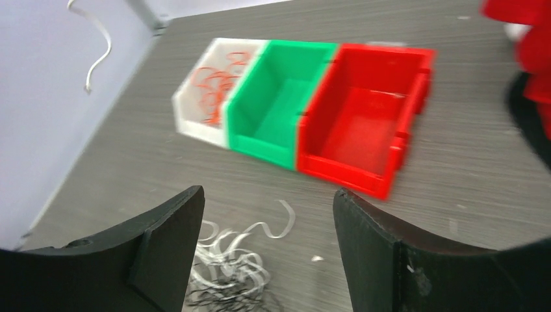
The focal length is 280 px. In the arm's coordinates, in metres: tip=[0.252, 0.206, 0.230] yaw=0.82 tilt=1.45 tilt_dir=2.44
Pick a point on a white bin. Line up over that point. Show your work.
White bin: at (192, 116)
Going straight down, the gripper lands at: (340, 271)
Error right in the image ~ -0.217 m
Error up in the image ~ 0.268 m
Image right, in the arm's axes = (cos(yaw), sin(yaw)) = (cos(0.82), sin(0.82)) = (0.682, 0.731)
Image up, in the arm's axes = (-sin(yaw), cos(yaw)) = (-0.731, 0.682)
Move = error right * image right + error up * image up = -0.217 * (0.682, 0.731) + 0.268 * (-0.731, 0.682) = (-0.344, 0.024) m
Target = tip + move = (0.252, 0.206) + (-0.344, 0.024) = (-0.092, 0.230) m
Distance to move = sqrt((-0.344)**2 + 0.024**2) = 0.345 m
Already lined up (within 0.02 m)? 0.345 >= 0.02, so no
